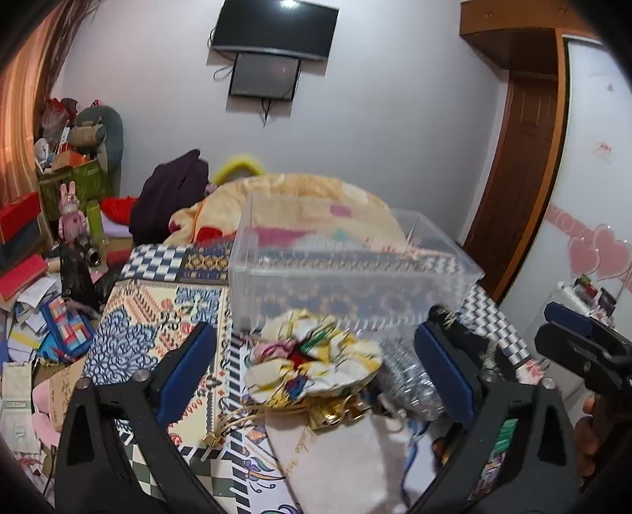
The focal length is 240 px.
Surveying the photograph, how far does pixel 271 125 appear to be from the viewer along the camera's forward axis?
4.486 ft

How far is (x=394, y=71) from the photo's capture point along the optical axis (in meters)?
1.290

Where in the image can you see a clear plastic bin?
[351,272]

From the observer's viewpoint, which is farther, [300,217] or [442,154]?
[442,154]

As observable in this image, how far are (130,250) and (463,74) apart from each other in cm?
249.0

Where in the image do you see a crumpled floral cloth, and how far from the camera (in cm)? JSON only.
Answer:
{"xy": [316, 360], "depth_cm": 14.9}

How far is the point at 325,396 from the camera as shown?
5.07 inches

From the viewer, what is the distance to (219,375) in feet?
0.544

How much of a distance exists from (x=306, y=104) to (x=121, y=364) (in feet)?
5.245

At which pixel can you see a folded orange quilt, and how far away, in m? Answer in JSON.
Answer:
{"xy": [300, 184], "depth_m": 0.844}

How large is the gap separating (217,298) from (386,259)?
24.5cm

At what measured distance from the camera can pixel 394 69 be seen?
1.282 metres

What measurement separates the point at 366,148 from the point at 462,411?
1751 millimetres

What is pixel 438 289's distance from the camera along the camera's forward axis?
0.219m

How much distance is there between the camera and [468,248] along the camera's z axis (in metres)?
2.148

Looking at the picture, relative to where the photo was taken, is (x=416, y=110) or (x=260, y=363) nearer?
(x=260, y=363)

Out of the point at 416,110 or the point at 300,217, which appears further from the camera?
the point at 416,110

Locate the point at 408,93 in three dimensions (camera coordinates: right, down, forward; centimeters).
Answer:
(67.2, -118.5, 139.4)

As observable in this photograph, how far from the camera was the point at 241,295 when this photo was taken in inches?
7.13

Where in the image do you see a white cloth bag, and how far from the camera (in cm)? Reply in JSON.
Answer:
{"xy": [336, 463], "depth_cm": 10.8}

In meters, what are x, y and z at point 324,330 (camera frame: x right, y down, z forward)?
(0.005, 0.053, 0.165)

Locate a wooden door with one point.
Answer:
(525, 166)

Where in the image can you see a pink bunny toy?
[71, 213]
